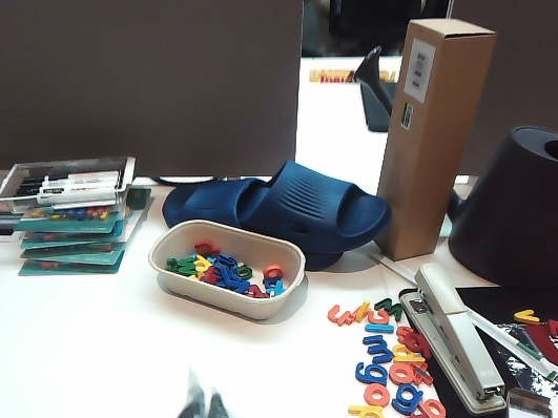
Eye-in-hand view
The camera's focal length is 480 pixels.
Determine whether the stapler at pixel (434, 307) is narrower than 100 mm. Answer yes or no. yes
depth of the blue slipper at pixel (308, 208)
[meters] 0.594 m
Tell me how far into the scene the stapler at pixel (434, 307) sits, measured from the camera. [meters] 0.512 m
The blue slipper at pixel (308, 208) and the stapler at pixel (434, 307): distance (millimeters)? 183 mm
